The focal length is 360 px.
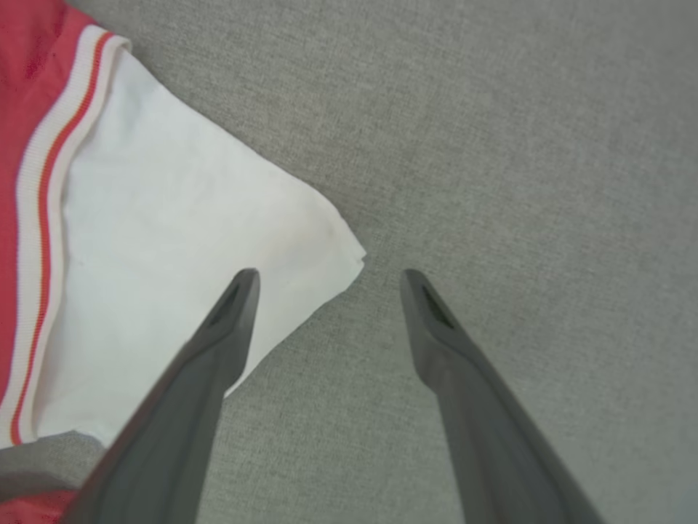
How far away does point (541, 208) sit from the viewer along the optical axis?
17.2 centimetres

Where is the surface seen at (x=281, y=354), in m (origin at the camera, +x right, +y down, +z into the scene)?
(-0.030, 0.041, 0.155)

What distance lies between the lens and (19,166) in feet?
0.40

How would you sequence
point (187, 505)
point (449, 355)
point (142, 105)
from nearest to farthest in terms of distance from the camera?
1. point (187, 505)
2. point (449, 355)
3. point (142, 105)

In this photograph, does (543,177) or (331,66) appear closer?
(331,66)

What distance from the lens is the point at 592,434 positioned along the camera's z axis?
7.58 inches

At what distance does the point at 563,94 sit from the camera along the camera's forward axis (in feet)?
0.56

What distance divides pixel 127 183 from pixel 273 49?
0.08m

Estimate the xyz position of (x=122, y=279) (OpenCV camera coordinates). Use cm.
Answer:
(-9.2, 0.7, 13.8)

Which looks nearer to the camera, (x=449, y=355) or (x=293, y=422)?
(x=449, y=355)

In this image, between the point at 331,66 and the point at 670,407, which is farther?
the point at 670,407

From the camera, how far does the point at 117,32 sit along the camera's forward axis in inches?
4.98

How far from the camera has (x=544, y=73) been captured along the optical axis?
166 mm

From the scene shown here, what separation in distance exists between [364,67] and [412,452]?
177 mm

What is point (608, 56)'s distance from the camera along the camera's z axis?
0.568ft

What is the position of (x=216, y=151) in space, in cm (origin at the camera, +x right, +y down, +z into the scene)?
(-5.3, -4.5, 13.8)

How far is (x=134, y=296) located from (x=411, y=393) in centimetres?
13.0

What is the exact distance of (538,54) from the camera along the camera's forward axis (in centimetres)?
16.5

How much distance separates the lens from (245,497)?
0.16 meters

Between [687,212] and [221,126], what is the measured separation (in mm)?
238

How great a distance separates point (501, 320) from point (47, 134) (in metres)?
0.21

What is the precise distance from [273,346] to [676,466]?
0.24 metres

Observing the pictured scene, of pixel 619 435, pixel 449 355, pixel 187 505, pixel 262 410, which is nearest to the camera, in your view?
pixel 187 505
